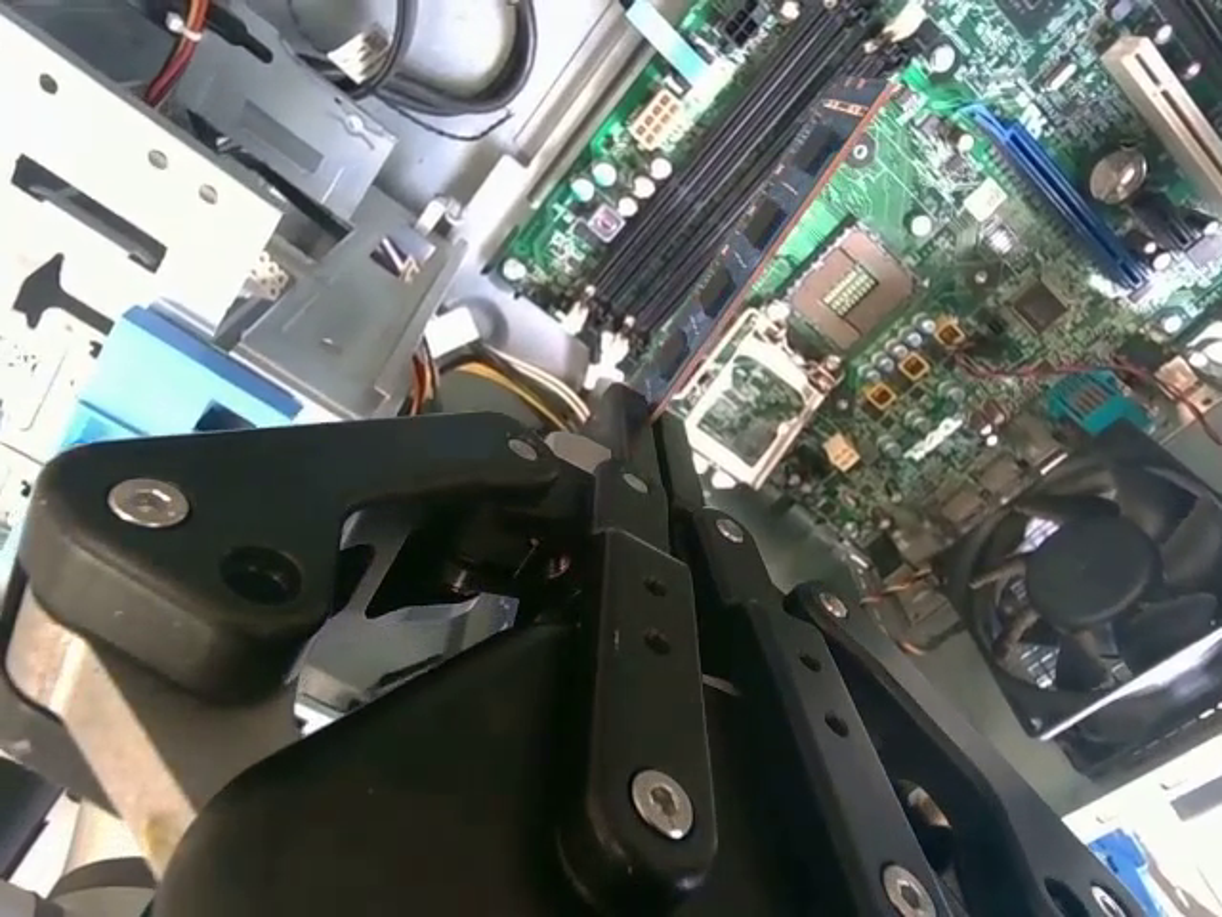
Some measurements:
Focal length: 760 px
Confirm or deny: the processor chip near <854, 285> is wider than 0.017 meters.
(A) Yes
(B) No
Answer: A
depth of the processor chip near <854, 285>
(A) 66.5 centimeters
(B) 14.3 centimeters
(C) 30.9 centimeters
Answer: C
